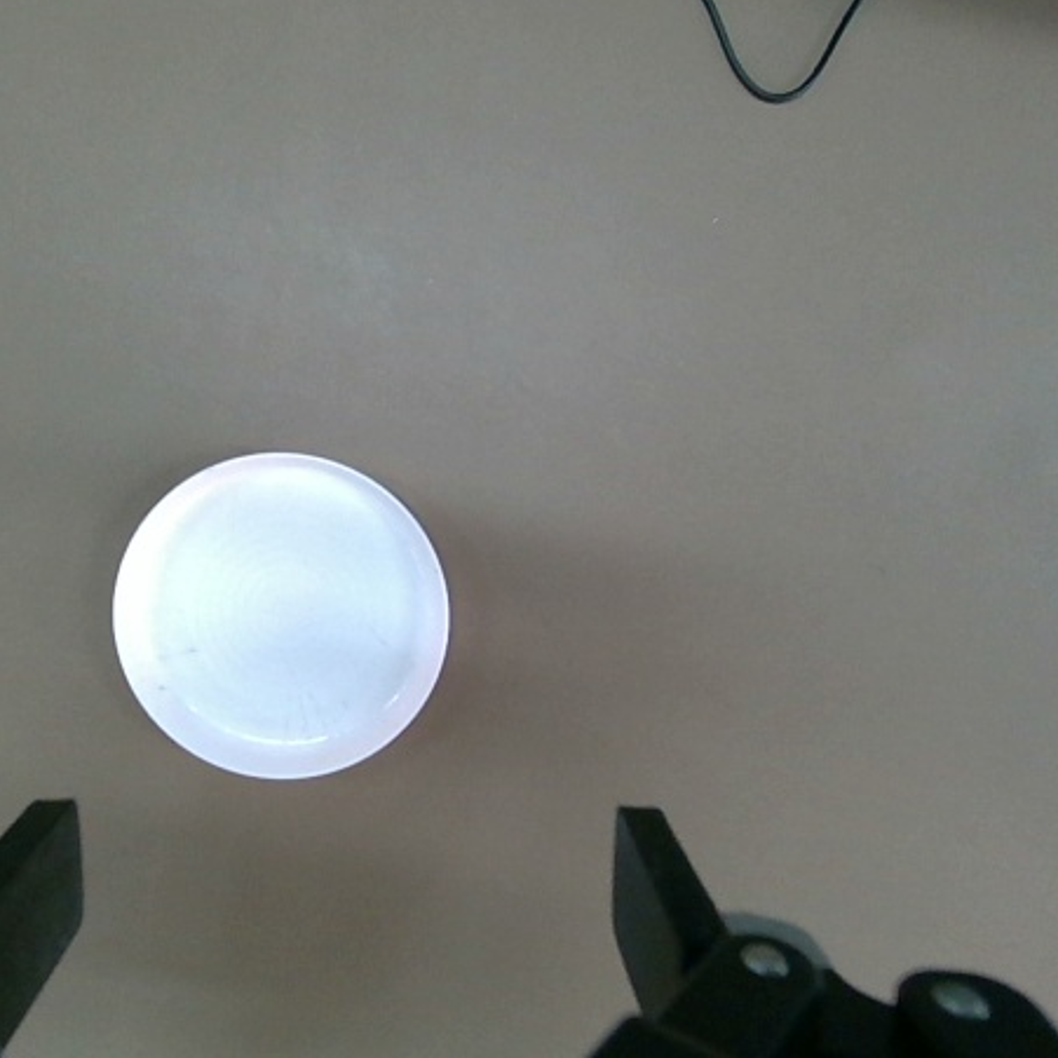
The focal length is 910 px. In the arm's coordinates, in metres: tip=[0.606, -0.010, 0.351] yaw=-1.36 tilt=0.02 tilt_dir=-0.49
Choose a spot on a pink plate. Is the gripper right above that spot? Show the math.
Pink plate: at (280, 615)
Spot straight below the gripper: (382, 545)
Error right in the picture ≈ -0.059 m
Error up in the picture ≈ -0.040 m
Picture right, in the arm's axes = (cos(yaw), sin(yaw)) = (cos(-1.36), sin(-1.36)) = (0.209, -0.978)
Picture up, in the arm's axes = (-sin(yaw), cos(yaw)) = (0.978, 0.209)
Move = error right × picture right + error up × picture up = -0.059 × (0.209, -0.978) + (-0.040) × (0.978, 0.209) = (-0.051, 0.049) m
Target = tip + move = (0.606, -0.010) + (-0.051, 0.049) = (0.555, 0.039) m
Distance to move = √((-0.051)² + 0.049²) = 0.071 m
Lined up (within 0.02 m)? 0.071 ≥ 0.02, so no
